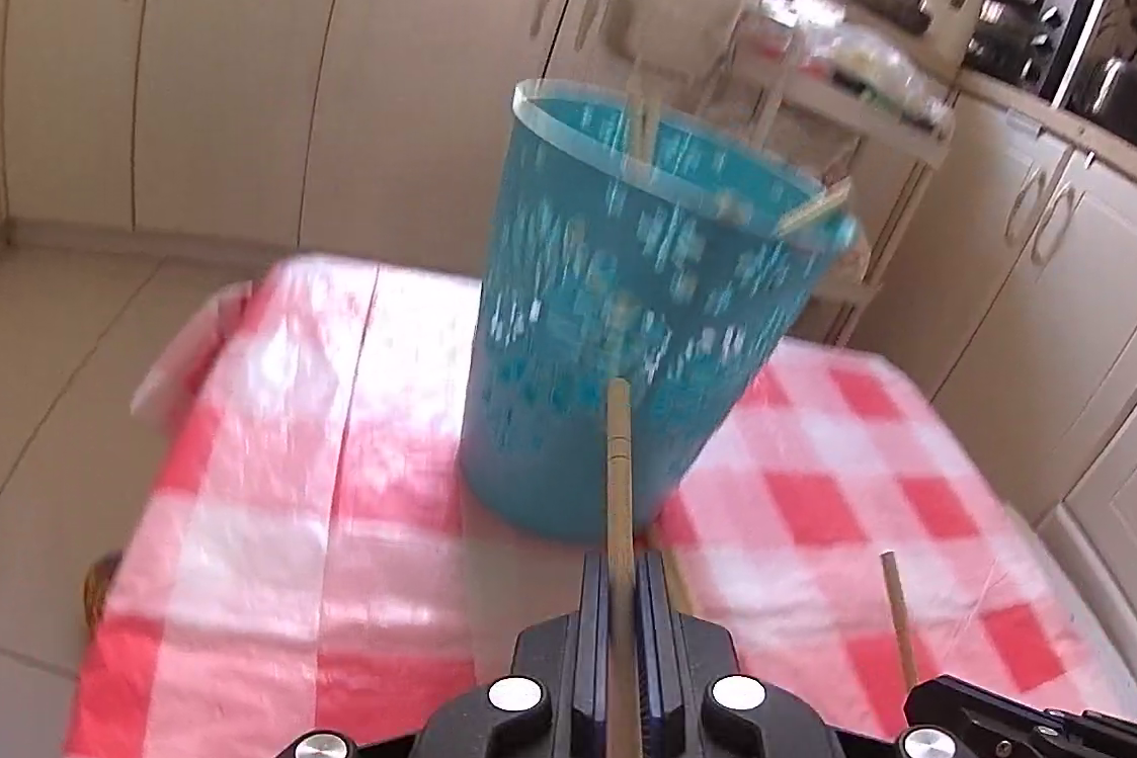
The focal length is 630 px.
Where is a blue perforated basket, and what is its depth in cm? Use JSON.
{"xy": [637, 321], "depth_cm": 18.5}
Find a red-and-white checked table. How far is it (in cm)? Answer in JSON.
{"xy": [292, 624], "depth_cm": 18.5}
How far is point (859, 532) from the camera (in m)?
0.325
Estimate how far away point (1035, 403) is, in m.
0.791
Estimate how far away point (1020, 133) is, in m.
0.819
